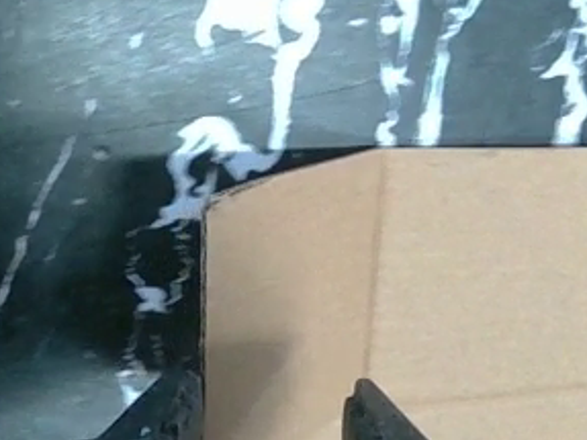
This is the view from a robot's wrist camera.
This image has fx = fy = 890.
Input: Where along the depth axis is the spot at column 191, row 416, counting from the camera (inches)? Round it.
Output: approximately 5 inches
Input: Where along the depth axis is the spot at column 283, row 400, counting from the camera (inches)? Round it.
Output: approximately 7 inches
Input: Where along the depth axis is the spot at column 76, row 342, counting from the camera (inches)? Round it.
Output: approximately 7 inches
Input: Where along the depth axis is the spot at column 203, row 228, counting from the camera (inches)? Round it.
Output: approximately 7 inches
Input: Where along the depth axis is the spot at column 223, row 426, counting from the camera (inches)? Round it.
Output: approximately 7 inches
